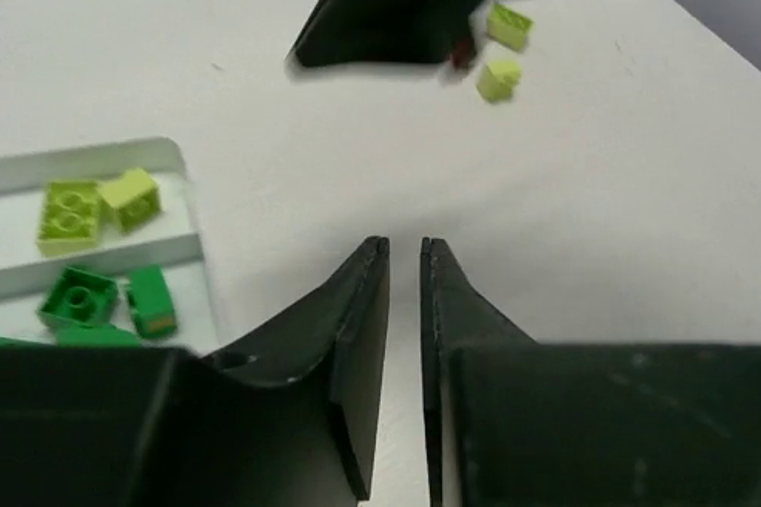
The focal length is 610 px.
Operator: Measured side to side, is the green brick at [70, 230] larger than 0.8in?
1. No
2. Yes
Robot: 2
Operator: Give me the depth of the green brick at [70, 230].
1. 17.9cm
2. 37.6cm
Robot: 2
